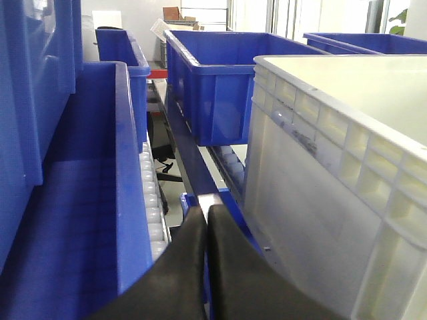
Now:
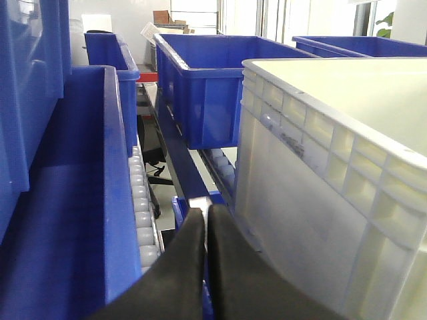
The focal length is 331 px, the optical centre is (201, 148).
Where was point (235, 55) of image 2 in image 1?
[246, 51]
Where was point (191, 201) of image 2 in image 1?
[200, 197]
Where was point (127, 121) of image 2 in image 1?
[138, 117]
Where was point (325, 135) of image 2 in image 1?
[339, 133]
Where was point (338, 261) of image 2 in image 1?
[350, 260]
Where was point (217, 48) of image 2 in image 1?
[228, 45]
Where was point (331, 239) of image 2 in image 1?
[343, 237]
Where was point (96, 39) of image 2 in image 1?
[107, 35]
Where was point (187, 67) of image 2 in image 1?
[197, 64]
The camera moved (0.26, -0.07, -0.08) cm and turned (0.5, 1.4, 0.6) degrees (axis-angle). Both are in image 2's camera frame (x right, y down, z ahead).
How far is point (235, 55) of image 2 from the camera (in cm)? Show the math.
Match in image 1: (246, 51)
Lens distortion: small
With the camera's turn undone = (246, 51) rotated by (-0.5, -1.4, -0.6) degrees = (237, 54)
Disparity in x = 237 - 235 = 2 px, too small to triangulate
Depth ≈ 109.2 cm
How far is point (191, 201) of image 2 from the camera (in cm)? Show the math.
Match in image 1: (200, 197)
Lens distortion: small
With the camera's turn undone = (200, 197) rotated by (-0.5, -1.4, -0.6) degrees = (192, 200)
Disparity in x = 192 - 191 = 1 px, too small to triangulate
Depth ≈ 48.7 cm
